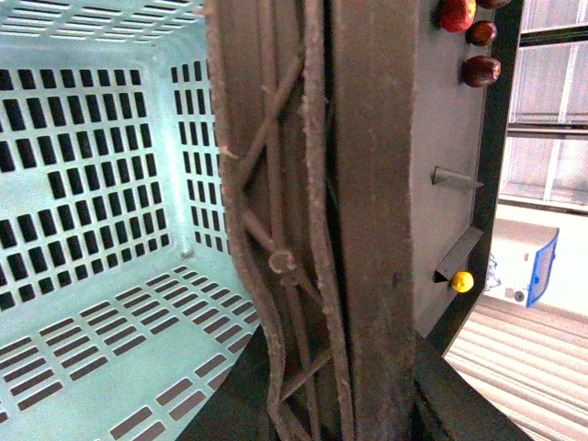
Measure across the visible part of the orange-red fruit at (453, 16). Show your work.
Physical span ≈ 6.6 cm
Edges: (439, 16), (473, 16)
Span in pixels = 473 - 439 = 34 px
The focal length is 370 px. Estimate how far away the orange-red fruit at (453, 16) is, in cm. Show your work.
Depth = focal length * physical span / span in pixels = 370 * 6.6 / 34 = 71.8 cm
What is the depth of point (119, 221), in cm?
32.8
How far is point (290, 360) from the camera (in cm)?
7.4
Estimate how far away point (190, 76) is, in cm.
30.4
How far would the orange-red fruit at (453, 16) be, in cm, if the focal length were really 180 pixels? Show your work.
Depth = focal length * physical span / span in pixels = 180 * 6.6 / 34 = 34.9 cm
